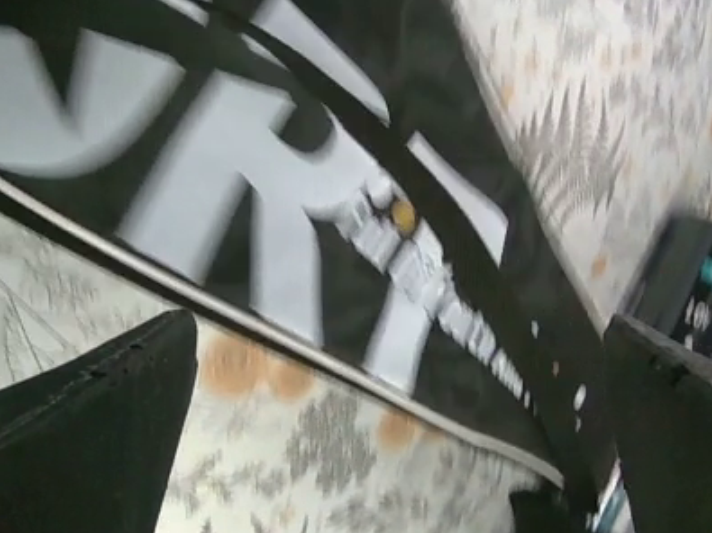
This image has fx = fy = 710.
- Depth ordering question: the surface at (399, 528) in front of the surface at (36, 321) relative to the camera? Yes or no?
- No
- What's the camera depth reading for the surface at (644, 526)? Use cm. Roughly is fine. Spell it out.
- Twelve centimetres
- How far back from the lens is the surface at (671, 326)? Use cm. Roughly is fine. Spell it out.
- Fifty-nine centimetres
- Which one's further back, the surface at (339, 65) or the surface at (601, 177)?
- The surface at (601, 177)
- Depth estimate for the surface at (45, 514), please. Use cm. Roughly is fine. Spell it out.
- Nine centimetres
